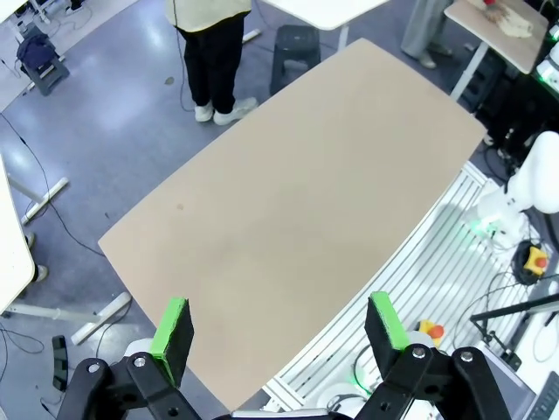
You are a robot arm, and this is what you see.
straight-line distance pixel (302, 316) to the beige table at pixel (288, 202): 30.2 cm
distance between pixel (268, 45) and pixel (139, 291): 223.3 cm
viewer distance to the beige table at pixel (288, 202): 85.4 cm
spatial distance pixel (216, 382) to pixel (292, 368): 23.7 cm
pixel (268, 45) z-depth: 232.7 cm
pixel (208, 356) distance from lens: 71.6 cm
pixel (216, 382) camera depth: 69.2 cm
